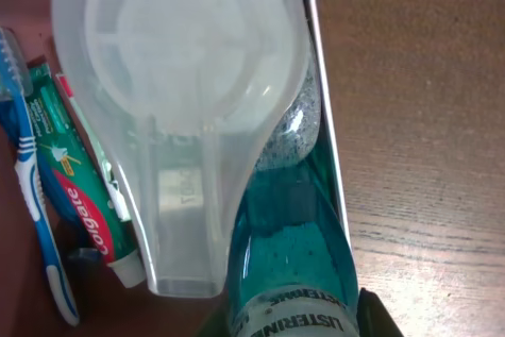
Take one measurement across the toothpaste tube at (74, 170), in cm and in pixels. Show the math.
Actual size ~ 13.8 cm
Opposite edges: (33, 87), (131, 286)
Apparent size = sqrt((131 - 33)**2 + (286 - 87)**2) = 222 px
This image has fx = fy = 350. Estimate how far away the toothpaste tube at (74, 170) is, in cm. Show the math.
Distance = focal length * actual size / apparent size = 350 * 13.8 / 222 = 21.8 cm
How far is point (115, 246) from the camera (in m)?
0.228
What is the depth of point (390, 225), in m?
0.237
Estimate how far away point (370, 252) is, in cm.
24.4
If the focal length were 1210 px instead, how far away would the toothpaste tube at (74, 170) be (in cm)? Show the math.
Distance = focal length * actual size / apparent size = 1210 * 13.8 / 222 = 75.2 cm
